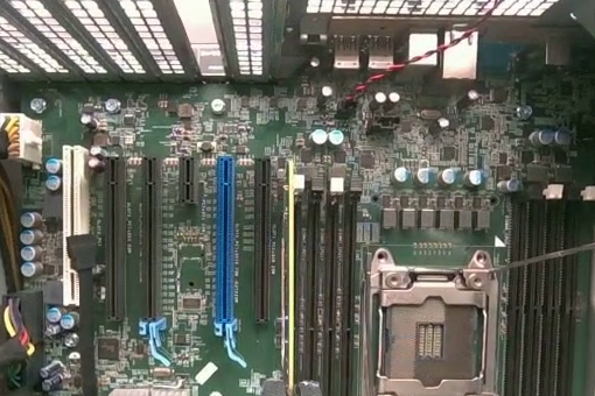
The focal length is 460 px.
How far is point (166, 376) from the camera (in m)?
0.26
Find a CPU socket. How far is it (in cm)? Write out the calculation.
Pixel: (429, 331)
Opposite edges: (362, 338), (496, 339)
Apparent span = sqrt((496 - 362)^2 + (339 - 338)^2) = 134 px
Actual span ≈ 7.7 cm
Depth = focal length * actual span / apparent span = 460 * 7.7 / 134 = 26.4 cm
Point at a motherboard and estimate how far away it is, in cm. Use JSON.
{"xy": [195, 319], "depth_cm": 26.2}
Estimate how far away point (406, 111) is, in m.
0.26
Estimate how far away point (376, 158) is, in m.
0.26
